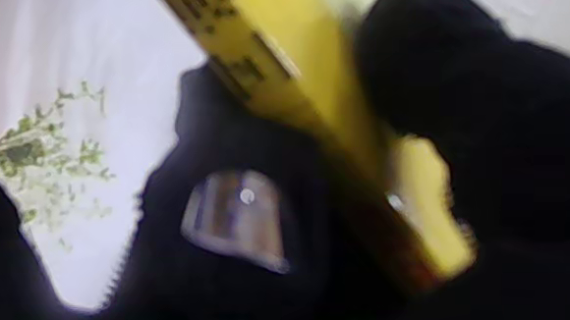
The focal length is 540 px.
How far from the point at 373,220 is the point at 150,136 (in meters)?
0.389

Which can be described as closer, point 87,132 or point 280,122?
point 280,122

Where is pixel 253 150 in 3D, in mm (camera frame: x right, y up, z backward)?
(-4, 1, -72)

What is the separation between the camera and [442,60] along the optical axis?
0.279ft

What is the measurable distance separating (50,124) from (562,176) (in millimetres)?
438

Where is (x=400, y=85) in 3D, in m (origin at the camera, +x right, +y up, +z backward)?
(0.017, 0.012, -0.088)

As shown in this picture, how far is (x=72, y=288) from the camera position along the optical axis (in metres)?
0.456

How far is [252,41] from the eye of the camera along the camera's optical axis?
74mm

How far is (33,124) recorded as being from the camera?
0.436 m

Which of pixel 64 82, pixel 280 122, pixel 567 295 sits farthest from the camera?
pixel 64 82

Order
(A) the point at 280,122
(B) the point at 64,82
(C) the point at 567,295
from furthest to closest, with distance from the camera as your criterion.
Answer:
(B) the point at 64,82 > (A) the point at 280,122 > (C) the point at 567,295

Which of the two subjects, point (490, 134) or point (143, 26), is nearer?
point (490, 134)

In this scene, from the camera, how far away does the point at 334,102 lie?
3.27 inches

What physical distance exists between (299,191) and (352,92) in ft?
0.081

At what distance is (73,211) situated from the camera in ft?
1.477

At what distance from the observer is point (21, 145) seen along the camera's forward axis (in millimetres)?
435

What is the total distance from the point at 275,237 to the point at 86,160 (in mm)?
418

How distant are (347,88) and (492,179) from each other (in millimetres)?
25

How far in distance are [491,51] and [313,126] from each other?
0.027 meters

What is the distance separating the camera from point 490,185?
75mm

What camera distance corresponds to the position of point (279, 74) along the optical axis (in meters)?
0.076

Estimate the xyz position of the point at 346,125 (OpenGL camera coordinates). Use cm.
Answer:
(0.9, 0.5, -8.4)

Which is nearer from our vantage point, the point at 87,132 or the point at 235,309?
the point at 235,309
